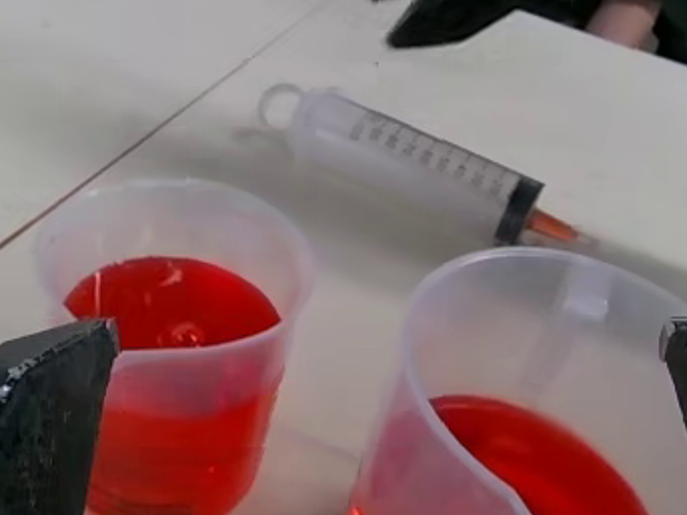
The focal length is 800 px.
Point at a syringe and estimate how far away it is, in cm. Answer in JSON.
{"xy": [339, 135], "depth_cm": 40.8}
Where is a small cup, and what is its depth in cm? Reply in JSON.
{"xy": [175, 491], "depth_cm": 23.1}
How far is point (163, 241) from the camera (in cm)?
25.1
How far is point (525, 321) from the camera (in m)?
0.230
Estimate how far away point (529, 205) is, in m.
0.381
